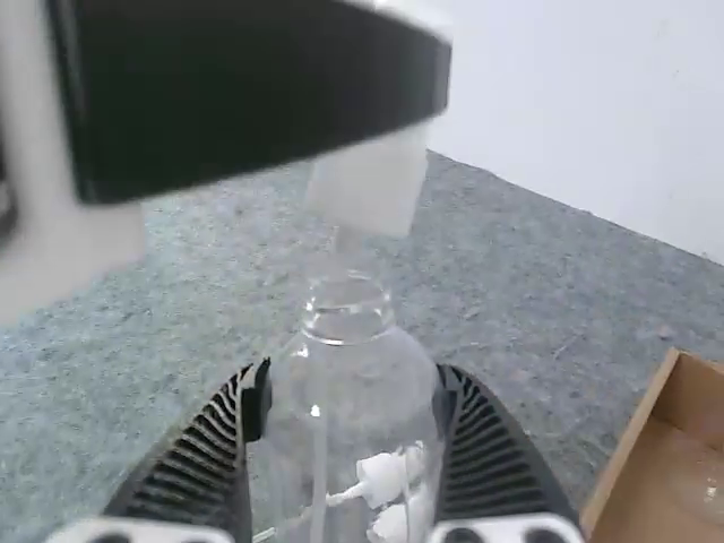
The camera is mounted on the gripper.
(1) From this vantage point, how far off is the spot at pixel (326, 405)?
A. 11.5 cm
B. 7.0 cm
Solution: A
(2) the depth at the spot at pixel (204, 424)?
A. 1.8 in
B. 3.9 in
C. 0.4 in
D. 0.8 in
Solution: B
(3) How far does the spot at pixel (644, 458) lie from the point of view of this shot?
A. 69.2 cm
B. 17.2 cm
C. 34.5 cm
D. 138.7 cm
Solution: C
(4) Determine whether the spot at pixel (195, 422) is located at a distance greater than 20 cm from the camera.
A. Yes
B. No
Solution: B
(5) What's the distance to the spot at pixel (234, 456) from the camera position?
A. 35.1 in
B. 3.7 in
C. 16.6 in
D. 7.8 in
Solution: B
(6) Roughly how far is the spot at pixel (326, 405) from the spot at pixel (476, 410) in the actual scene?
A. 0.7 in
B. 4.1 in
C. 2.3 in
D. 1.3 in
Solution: D
